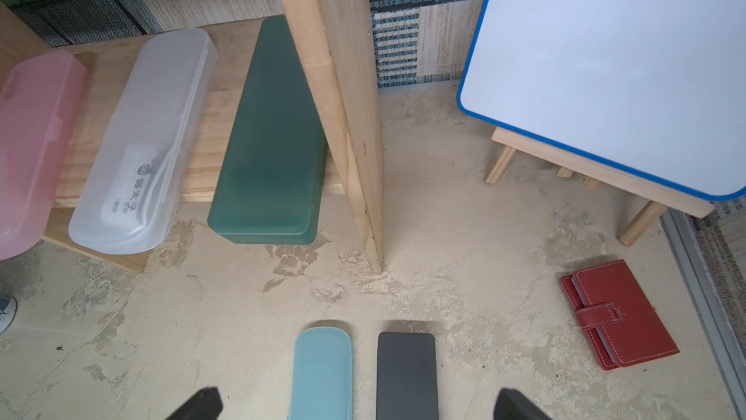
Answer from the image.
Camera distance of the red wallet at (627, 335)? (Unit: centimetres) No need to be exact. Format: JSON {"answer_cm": 32}
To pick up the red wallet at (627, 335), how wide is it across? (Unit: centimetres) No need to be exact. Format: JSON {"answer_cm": 8}
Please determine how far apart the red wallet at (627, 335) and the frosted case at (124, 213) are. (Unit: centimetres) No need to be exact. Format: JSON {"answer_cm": 50}
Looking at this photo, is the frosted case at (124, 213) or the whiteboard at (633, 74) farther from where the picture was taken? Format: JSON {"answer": "whiteboard"}
